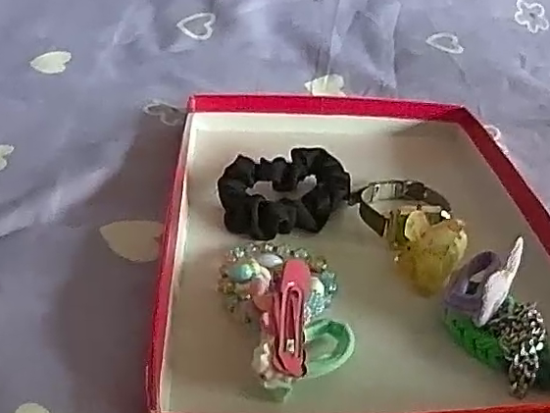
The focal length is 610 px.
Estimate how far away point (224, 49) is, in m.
0.525
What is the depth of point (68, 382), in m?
0.245
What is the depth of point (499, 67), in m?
0.490
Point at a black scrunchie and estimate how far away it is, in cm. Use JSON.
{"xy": [252, 215], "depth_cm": 32.8}
